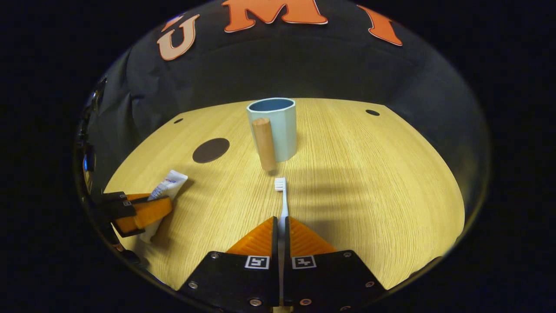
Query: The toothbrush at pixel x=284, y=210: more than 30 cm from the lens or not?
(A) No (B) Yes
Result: (A) No
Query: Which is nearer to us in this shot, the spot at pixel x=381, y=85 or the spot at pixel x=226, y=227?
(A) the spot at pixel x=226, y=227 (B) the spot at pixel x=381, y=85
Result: (A) the spot at pixel x=226, y=227
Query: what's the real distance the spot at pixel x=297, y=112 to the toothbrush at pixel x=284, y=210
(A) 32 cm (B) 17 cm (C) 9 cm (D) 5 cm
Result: (A) 32 cm
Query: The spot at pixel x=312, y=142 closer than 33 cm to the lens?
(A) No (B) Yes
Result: (B) Yes
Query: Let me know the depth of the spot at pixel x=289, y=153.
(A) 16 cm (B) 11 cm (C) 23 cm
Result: (C) 23 cm
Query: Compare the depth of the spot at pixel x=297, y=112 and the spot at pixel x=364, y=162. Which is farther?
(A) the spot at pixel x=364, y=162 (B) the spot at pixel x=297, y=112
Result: (B) the spot at pixel x=297, y=112
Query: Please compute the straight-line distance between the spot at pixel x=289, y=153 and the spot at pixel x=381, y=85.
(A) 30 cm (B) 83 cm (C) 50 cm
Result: (C) 50 cm
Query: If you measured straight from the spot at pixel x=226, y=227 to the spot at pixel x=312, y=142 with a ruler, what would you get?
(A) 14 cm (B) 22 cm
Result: (B) 22 cm
